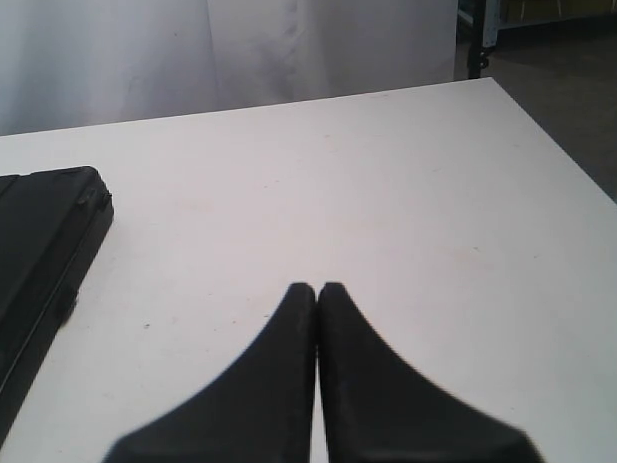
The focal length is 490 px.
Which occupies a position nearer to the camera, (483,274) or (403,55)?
(483,274)

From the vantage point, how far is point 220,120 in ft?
2.092

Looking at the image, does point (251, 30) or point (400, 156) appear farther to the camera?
point (251, 30)

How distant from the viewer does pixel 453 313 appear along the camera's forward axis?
0.344 metres

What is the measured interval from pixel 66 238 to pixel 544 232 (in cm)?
37.8

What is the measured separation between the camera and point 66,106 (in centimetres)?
81.0

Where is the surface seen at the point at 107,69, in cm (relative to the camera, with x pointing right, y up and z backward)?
(-31.9, 25.8, -77.9)

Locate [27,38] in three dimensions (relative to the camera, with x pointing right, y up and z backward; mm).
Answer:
(-432, 297, -753)

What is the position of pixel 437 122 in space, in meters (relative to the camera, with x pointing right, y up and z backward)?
(0.150, 0.127, -0.569)

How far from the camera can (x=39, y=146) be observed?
2.059ft

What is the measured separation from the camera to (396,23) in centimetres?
77.9

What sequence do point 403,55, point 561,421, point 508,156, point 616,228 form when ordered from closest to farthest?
point 561,421 → point 616,228 → point 508,156 → point 403,55

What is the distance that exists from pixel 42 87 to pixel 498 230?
2.419 feet

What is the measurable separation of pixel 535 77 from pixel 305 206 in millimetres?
2260

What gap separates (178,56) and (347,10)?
0.895ft

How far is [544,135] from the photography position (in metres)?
0.519

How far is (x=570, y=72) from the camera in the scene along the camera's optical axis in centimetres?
232.1

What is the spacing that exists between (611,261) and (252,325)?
26.7cm

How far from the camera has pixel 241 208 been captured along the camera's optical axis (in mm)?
473

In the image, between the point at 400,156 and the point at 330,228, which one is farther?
the point at 400,156

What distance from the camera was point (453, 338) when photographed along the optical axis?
0.328m

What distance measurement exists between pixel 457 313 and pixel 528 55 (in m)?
2.616

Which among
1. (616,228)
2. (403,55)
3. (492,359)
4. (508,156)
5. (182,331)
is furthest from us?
(403,55)
